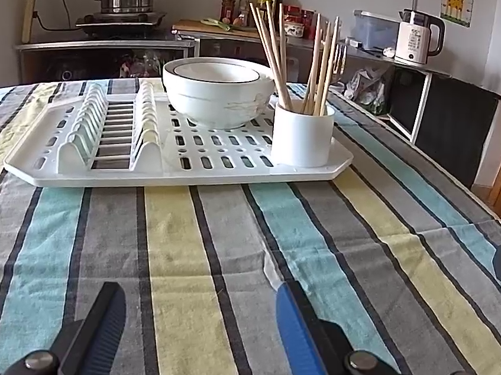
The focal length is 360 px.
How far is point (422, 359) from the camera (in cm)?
19.0
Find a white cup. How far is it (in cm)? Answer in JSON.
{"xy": [300, 137], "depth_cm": 37.2}
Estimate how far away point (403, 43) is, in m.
1.25
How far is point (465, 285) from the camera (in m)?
0.25
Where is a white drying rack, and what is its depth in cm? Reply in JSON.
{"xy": [90, 140], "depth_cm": 40.8}
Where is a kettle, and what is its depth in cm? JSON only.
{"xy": [412, 49], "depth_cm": 122.4}
